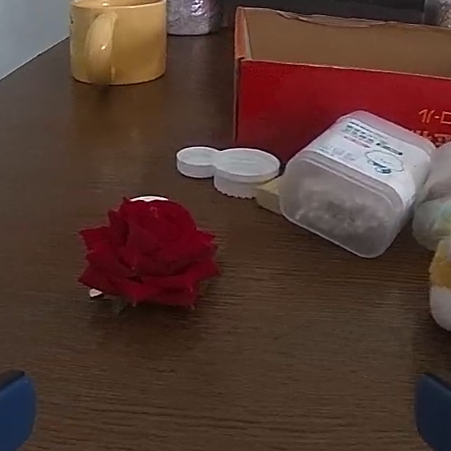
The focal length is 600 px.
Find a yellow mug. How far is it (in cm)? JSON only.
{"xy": [116, 32], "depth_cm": 51.3}
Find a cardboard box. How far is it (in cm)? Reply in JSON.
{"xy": [302, 71], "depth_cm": 35.0}
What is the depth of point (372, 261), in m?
0.293
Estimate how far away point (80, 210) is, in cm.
33.1
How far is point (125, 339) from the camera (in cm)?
23.8
